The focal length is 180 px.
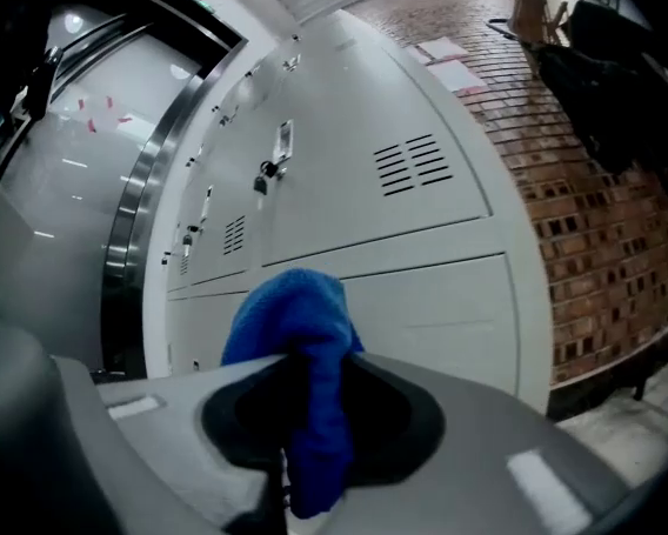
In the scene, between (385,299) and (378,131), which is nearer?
(385,299)

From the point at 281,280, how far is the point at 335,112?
10.75 inches

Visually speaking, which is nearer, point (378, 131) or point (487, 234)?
point (487, 234)

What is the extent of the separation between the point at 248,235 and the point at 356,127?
0.222 meters

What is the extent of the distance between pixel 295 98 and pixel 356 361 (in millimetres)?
463

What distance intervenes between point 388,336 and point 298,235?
5.79 inches

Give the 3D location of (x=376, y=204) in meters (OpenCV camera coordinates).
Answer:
(0.042, -0.061, 0.165)

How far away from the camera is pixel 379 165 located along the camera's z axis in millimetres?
169

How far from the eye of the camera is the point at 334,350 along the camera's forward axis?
92 millimetres

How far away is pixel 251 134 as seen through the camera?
0.347m

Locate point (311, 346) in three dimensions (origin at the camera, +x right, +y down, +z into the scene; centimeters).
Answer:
(-1.2, 4.2, 9.0)

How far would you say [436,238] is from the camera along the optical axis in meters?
0.134

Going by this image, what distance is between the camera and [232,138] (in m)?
0.417

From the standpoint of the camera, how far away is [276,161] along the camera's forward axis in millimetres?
261

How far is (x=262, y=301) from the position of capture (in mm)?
87

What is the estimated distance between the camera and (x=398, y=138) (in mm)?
163

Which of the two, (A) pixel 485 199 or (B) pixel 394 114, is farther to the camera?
(B) pixel 394 114

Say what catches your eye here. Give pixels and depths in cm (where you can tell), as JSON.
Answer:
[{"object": "blue cloth", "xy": [324, 378], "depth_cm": 9.1}, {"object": "pale door", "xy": [418, 305], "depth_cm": 13.4}, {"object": "brick wall", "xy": [608, 235]}]
